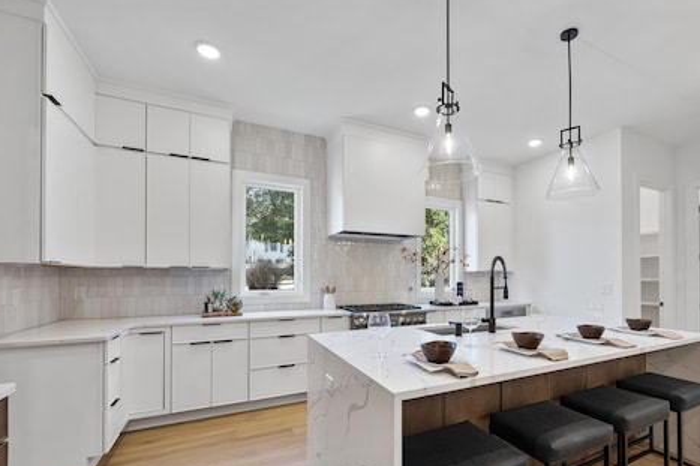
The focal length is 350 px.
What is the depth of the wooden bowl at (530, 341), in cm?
162.9
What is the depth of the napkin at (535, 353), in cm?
154.4
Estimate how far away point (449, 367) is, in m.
1.301
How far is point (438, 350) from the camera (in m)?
1.369
